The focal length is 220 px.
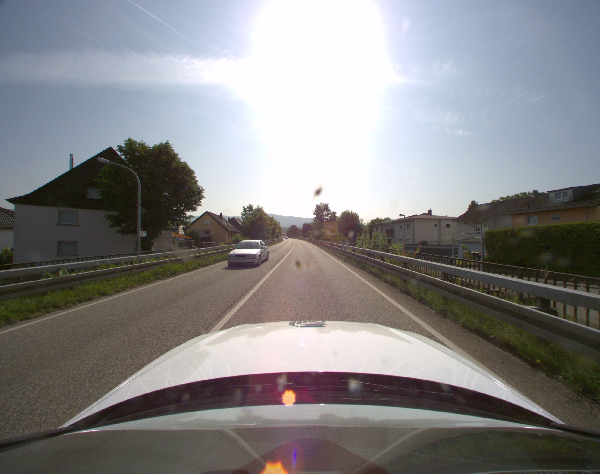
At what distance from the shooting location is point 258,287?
271 inches

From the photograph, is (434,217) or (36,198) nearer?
(36,198)

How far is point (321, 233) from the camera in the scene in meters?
45.0

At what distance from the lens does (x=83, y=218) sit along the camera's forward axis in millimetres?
22300

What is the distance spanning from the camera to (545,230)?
47.5ft

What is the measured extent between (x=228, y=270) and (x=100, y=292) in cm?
500

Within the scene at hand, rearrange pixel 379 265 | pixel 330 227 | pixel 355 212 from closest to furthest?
pixel 379 265 < pixel 330 227 < pixel 355 212

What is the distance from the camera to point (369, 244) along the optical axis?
12171mm

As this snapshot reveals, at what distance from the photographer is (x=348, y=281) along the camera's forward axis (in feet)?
25.3

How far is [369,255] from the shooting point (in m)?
10.9

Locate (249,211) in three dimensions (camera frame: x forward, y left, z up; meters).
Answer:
(41.06, 10.04, 4.44)

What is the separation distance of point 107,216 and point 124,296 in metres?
23.8

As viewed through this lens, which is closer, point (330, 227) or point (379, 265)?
point (379, 265)

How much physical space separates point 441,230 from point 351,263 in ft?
160

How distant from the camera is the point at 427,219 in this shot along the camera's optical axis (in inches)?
2007

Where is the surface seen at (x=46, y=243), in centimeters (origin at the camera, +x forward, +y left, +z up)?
(2062, 2365, -69)

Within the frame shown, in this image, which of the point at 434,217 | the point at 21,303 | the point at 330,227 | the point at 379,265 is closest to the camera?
the point at 21,303

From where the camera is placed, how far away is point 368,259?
32.1 feet

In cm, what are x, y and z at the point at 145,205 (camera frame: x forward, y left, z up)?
(2272, 1602, 299)

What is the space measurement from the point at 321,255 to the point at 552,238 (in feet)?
48.7

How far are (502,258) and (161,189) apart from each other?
2998cm

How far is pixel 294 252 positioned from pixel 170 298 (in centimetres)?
1798

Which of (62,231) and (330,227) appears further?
(330,227)
